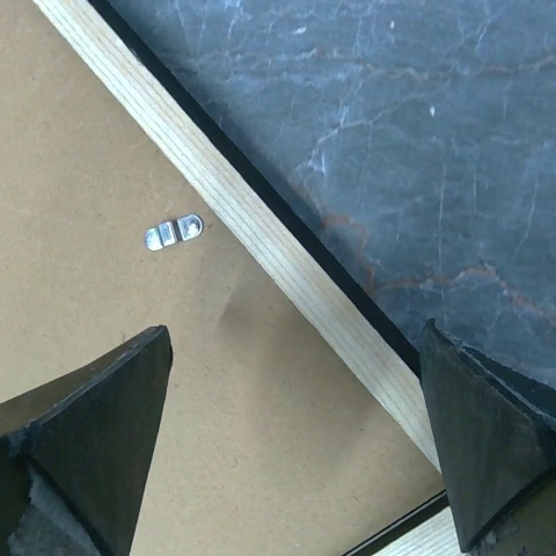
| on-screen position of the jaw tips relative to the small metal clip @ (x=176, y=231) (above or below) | below |
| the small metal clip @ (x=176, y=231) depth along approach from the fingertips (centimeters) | 4 |
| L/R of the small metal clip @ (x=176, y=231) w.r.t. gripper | left |
